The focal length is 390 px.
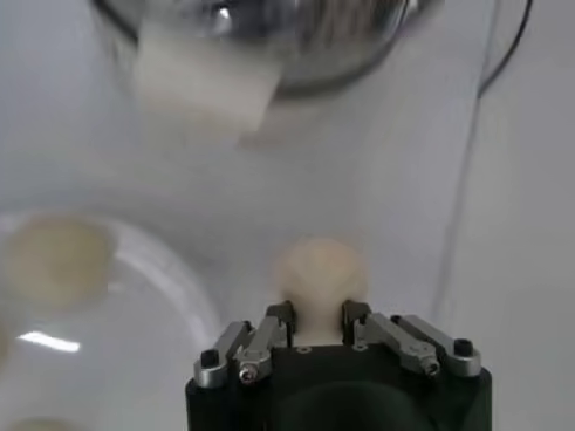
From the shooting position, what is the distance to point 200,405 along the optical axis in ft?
0.440

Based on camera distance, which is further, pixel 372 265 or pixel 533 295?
pixel 533 295

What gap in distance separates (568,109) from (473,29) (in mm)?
217

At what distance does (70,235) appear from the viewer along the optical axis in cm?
38.7

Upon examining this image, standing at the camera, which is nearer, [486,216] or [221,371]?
[221,371]

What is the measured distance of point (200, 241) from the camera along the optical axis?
441 mm

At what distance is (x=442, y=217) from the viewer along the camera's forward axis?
536mm

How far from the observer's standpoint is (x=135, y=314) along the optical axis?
40.9 cm

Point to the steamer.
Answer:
[273, 36]

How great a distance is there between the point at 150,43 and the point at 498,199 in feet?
1.720

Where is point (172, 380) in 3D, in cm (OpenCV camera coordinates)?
(-12.3, 17.6, 41.5)

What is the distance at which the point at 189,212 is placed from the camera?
1.442 ft

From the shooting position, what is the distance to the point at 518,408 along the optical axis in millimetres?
553

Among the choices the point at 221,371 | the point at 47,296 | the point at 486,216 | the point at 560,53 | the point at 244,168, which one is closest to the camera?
the point at 221,371

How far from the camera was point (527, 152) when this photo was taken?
592mm

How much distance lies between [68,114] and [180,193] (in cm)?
13.9

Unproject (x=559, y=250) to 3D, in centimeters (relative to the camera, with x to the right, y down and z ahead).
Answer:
(43.1, 5.5, 59.8)

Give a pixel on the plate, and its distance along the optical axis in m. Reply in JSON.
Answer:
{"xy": [172, 274], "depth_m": 0.424}

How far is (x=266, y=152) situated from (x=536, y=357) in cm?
50.7
